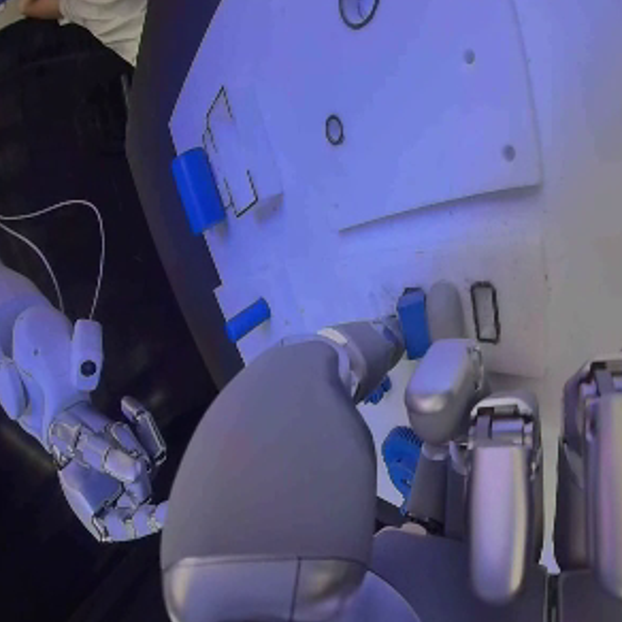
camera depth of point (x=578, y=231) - 7.6 centimeters
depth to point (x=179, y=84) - 27.6 centimeters
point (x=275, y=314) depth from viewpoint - 25.5 centimeters
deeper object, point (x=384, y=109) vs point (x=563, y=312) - point (x=384, y=109)
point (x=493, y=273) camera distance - 10.4 centimeters
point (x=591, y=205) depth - 7.0 centimeters
